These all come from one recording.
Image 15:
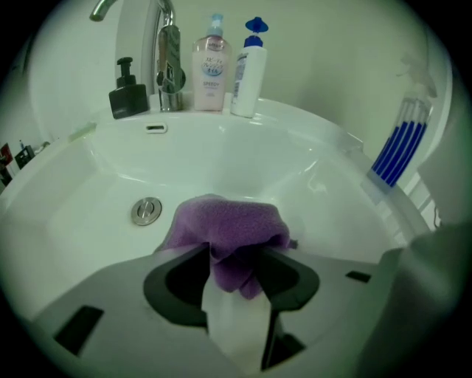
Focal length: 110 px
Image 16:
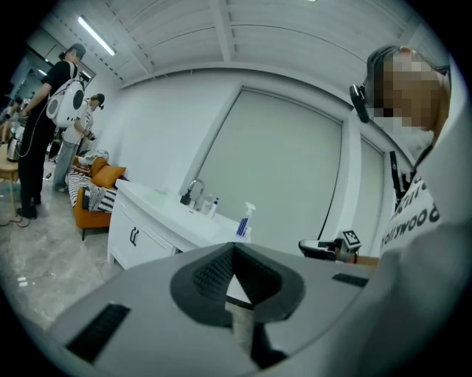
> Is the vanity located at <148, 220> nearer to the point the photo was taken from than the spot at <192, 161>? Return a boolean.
true
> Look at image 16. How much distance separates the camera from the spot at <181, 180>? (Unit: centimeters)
106.4
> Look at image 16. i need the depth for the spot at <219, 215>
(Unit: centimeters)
95.7
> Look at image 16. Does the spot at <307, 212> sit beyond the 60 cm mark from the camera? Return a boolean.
true
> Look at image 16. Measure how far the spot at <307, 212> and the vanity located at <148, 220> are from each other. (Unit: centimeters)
141.2
